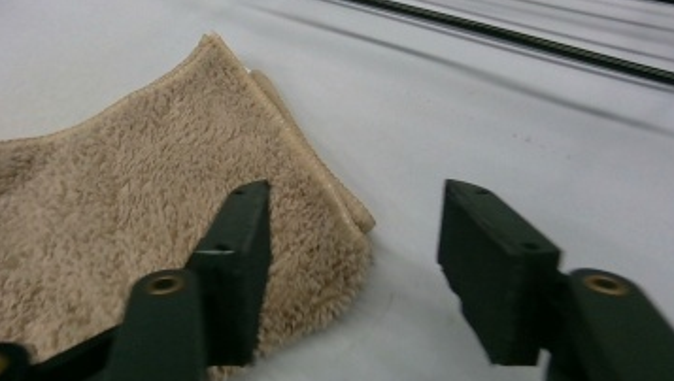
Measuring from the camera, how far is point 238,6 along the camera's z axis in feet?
0.760

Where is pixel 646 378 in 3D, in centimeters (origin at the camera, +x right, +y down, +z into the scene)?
(3.7, 2.2, 5.1)

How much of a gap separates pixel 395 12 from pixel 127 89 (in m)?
0.143

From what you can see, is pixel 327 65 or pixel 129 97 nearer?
pixel 129 97

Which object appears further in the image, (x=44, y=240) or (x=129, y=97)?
(x=129, y=97)

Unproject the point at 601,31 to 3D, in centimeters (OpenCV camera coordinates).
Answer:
(11.7, -7.1, 18.5)

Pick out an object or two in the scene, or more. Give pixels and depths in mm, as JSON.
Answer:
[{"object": "towel", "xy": [110, 214], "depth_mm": 144}]

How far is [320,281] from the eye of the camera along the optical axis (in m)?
0.124

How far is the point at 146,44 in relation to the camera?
22.4cm

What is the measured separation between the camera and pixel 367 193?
15.4 cm

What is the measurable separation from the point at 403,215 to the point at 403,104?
0.178ft

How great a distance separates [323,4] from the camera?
0.222 metres

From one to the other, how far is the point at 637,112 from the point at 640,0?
71 millimetres

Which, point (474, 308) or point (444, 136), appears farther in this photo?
point (444, 136)

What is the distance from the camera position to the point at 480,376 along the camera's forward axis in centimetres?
11.7

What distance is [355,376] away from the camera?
120mm

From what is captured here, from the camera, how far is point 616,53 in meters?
0.176

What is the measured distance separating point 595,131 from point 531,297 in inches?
4.46
